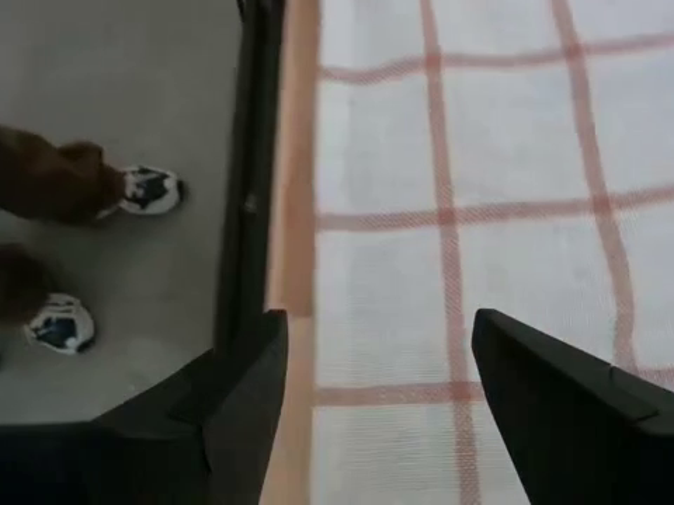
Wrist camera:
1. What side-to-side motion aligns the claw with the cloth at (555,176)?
7.2 centimetres right, approximately.
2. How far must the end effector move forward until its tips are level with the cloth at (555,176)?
Roughly 8.3 centimetres ahead of the tips.
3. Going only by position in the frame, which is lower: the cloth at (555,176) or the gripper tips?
In the frame, the gripper tips appear lower than the cloth at (555,176).
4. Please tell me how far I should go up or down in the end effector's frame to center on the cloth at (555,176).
Move 2.2 centimetres up.
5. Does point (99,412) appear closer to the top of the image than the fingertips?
No.
